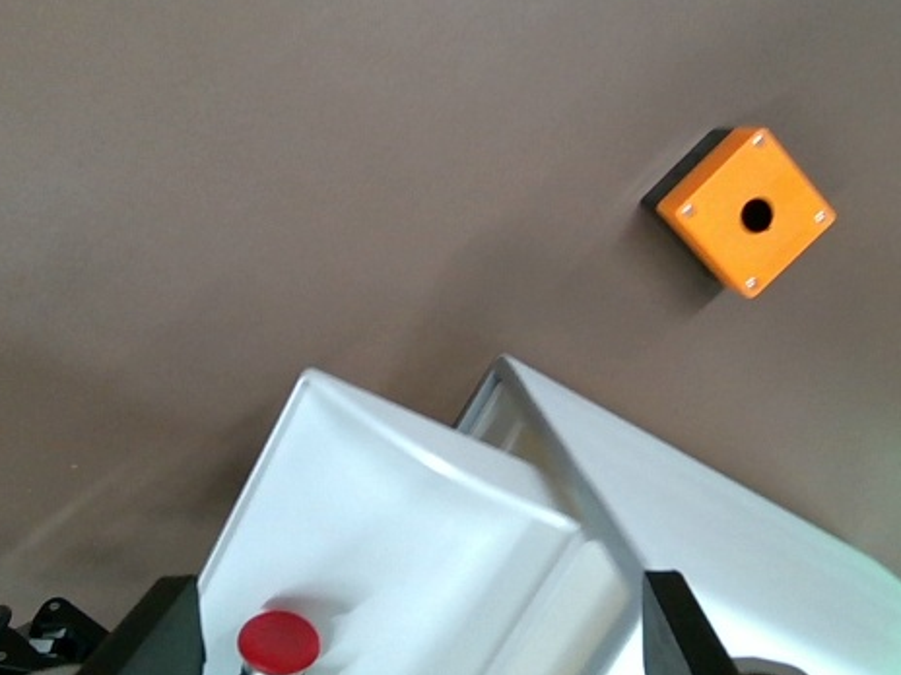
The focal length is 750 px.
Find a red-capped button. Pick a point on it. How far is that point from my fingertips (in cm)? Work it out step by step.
Where the fingertips would meet: pixel (420, 586), depth ~ 16.4 cm
Red-capped button: pixel (278, 641), depth ~ 32.9 cm
Ahead = object depth - fingertip depth = 32.9 - 16.4 = 16.5 cm
Right of the fingertips ~ -7.4 cm
Down from the fingertips ~ 8.5 cm
Total distance = sqrt(ahead**2 + right**2 + down**2) = sqrt(16.5**2 + (-7.4)**2 + 8.5**2) = 20.0 cm
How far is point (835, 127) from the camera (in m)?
0.508
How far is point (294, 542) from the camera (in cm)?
32.9
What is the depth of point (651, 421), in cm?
54.6
